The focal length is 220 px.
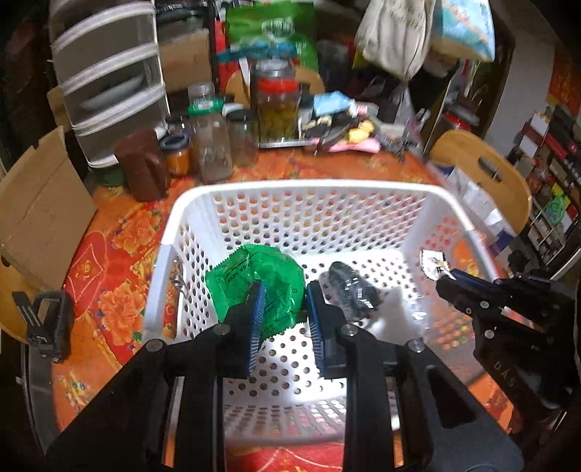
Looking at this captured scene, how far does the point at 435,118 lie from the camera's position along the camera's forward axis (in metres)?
1.56

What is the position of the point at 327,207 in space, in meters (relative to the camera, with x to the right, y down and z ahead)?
(0.047, -0.024, 0.240)

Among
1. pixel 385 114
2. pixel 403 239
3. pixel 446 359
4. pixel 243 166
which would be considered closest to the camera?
pixel 446 359

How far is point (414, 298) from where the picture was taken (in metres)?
0.26

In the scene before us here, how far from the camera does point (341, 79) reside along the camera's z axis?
0.85 m

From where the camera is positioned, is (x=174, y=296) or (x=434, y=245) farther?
(x=434, y=245)

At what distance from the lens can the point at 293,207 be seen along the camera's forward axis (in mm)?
236

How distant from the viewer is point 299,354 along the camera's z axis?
21.6 cm

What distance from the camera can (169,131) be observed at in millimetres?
386

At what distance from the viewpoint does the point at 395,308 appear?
24.5 cm

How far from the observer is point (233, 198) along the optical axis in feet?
0.72

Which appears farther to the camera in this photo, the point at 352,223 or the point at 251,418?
the point at 352,223

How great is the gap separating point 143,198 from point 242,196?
26.4 centimetres

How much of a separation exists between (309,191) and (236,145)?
0.24 metres

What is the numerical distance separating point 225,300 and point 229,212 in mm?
115

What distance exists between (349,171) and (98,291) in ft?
1.69

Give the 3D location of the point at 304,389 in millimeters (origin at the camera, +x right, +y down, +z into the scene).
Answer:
(21, 168, 191)

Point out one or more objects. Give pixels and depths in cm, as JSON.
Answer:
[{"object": "crinkly green plastic snack packet", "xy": [256, 280], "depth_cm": 12.2}]
